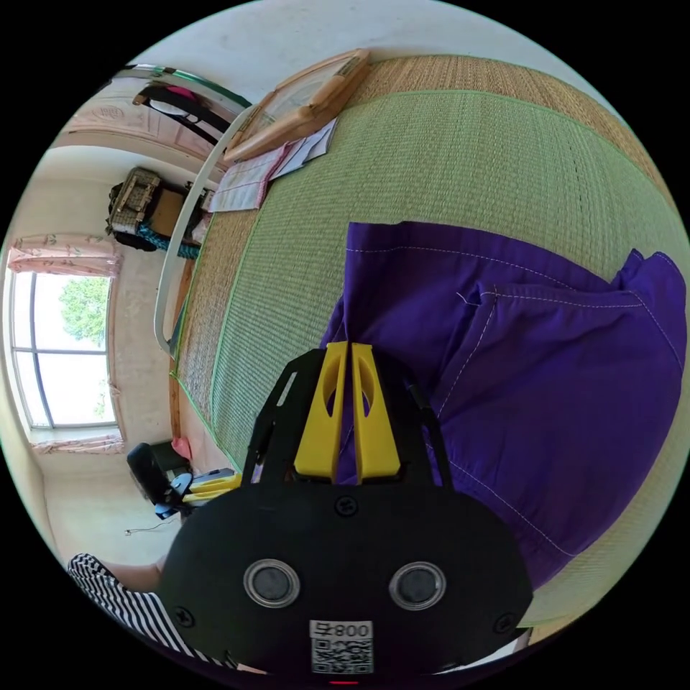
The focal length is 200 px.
closer to camera (the spot at x=396, y=208 vs the spot at x=482, y=197) - the spot at x=482, y=197
closer to camera (the spot at x=198, y=448 vs the spot at x=265, y=282) - the spot at x=265, y=282
closer to camera (the spot at x=222, y=295 vs the spot at x=290, y=188) - the spot at x=290, y=188
the spot at x=295, y=195 z-depth - 0.286 meters
the spot at x=265, y=282 to the spot at x=482, y=197 straight line - 0.326 meters
the spot at x=198, y=448 → the spot at x=396, y=208 length - 3.322 meters
